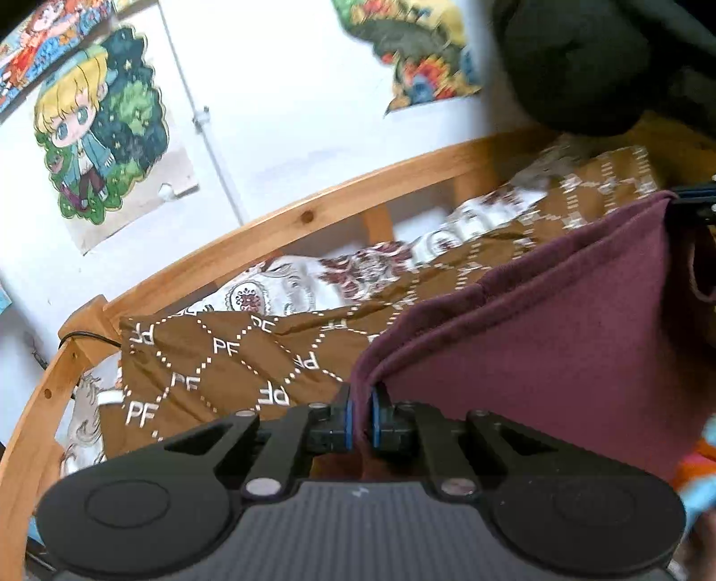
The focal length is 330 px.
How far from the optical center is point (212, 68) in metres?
0.388

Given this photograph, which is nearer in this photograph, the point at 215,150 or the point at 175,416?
the point at 175,416

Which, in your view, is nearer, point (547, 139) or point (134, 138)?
point (134, 138)

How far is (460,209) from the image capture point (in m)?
0.563

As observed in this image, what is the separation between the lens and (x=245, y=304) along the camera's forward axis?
44.0 centimetres

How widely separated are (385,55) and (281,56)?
0.187 meters

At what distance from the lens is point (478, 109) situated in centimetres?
56.9

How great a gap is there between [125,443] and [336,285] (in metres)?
0.362

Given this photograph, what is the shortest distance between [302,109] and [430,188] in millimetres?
266

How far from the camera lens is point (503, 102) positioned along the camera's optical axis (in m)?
0.576

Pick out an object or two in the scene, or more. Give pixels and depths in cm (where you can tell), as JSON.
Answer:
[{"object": "maroon garment", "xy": [560, 339]}, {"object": "wooden rail", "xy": [309, 214], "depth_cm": 49.9}, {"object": "brown blanket", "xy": [215, 358], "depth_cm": 33.6}]

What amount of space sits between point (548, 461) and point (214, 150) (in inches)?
22.35

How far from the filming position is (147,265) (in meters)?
0.488

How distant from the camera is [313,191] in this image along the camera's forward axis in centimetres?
54.6

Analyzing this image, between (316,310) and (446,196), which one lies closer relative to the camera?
(316,310)

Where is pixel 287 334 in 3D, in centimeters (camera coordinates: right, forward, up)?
(-9.4, 41.8, -3.0)

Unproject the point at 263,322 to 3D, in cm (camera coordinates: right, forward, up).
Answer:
(-12.5, 41.2, -1.5)

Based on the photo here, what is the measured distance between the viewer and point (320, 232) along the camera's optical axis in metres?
0.524
